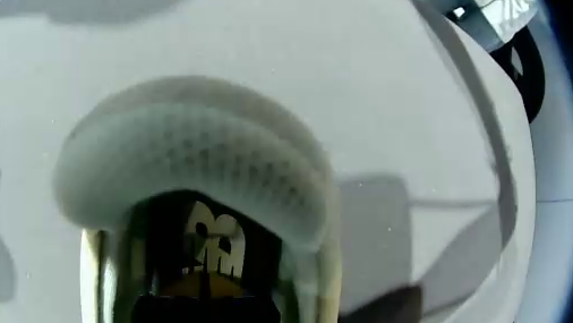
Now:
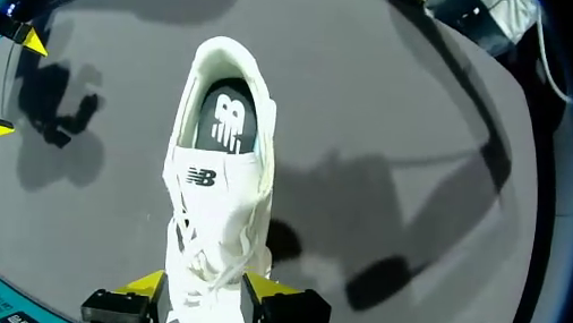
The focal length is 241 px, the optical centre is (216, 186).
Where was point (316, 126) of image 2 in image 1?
[357, 210]
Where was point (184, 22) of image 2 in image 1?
[116, 18]
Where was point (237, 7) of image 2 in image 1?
out of view
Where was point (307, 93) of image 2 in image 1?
[343, 150]
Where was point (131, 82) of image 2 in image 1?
[32, 138]
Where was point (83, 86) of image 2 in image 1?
out of view
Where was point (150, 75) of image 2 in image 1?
[57, 124]
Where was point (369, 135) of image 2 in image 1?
[420, 208]
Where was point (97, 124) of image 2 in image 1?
out of view
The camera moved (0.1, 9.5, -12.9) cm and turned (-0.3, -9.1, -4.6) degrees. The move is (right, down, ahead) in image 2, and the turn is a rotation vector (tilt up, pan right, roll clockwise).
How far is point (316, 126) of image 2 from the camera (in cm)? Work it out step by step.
Match in image 1: (357, 210)
Lens distortion: too large to triangulate
Estimated depth ≈ 25.7 cm
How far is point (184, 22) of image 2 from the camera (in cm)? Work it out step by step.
Match in image 1: (116, 18)
Lens distortion: too large to triangulate
Estimated depth ≈ 28.9 cm
